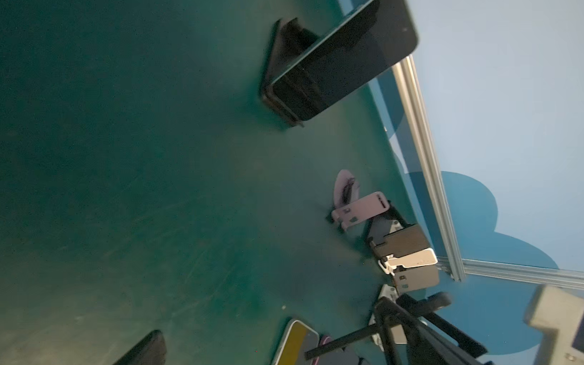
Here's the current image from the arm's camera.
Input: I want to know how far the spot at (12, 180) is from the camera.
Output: Roughly 5.6in
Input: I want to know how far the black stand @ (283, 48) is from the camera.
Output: Roughly 12.6in
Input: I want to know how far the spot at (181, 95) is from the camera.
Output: Roughly 8.8in
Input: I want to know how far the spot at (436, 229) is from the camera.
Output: Roughly 28.5in
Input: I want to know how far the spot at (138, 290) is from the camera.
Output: Roughly 7.3in
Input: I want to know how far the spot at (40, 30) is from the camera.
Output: Roughly 6.3in
